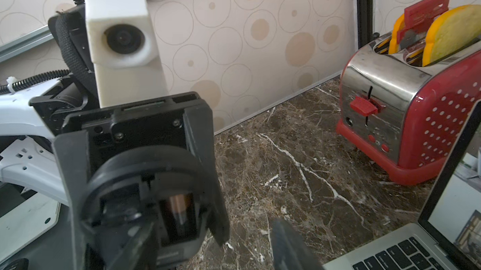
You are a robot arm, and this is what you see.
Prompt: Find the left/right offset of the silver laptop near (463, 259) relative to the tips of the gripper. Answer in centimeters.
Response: 32.2 cm right, approximately.

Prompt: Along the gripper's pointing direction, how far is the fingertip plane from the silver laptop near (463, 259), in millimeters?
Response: 120 mm from the fingertips.

